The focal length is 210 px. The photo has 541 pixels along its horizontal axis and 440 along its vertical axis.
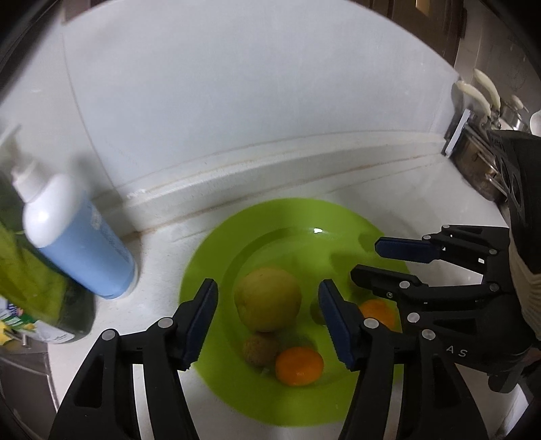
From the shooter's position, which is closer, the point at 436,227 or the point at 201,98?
the point at 201,98

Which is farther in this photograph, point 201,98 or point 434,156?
point 434,156

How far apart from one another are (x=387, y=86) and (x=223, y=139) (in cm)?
24.6

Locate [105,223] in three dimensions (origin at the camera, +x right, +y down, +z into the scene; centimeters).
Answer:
(-13.5, -0.5, 13.4)

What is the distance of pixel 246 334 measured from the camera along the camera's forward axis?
0.509 ft

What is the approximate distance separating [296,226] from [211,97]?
0.152 meters

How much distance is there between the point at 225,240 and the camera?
19.5cm

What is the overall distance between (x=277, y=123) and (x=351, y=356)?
21.8cm

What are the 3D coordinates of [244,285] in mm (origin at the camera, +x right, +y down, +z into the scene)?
(-16, 39, 140)

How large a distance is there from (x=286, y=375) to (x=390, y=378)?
9.6 centimetres

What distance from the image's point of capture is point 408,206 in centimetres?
26.4

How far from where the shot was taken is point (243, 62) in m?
0.138

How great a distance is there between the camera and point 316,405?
0.370 ft

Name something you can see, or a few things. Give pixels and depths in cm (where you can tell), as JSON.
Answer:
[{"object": "metal rack", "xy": [480, 162]}, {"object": "small brown fruit", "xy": [259, 349], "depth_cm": 13.0}, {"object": "large yellow-green fruit", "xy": [267, 298], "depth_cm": 13.2}, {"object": "blue pump bottle", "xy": [78, 250]}, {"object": "lime-green plate", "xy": [216, 250], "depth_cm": 18.8}]

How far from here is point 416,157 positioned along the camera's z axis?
360mm

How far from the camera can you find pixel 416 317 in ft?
0.258

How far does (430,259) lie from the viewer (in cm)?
12.6

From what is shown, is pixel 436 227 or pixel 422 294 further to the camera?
pixel 436 227
